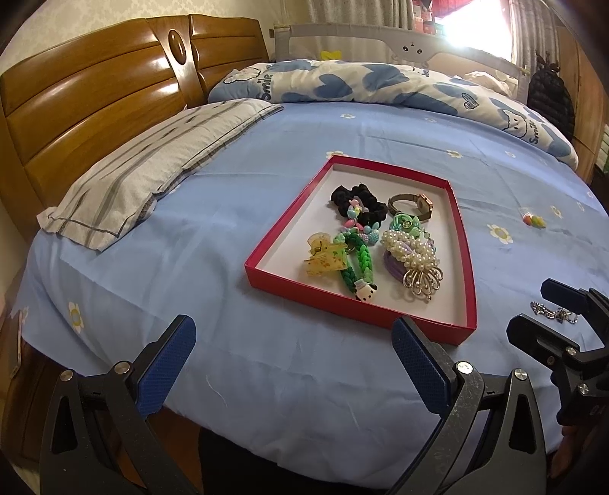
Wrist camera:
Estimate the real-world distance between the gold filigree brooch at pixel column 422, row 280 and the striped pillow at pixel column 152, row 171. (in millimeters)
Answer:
Just about 464 mm.
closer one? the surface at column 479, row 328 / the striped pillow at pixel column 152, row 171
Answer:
Going with the surface at column 479, row 328.
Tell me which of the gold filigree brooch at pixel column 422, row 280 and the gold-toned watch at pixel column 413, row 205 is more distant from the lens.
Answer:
It would be the gold-toned watch.
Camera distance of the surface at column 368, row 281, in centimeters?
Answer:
It's 20.7 cm away.
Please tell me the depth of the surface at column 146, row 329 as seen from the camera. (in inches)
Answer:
It's 7.6 in away.
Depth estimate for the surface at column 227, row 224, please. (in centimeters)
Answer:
Depth: 30.3 cm.
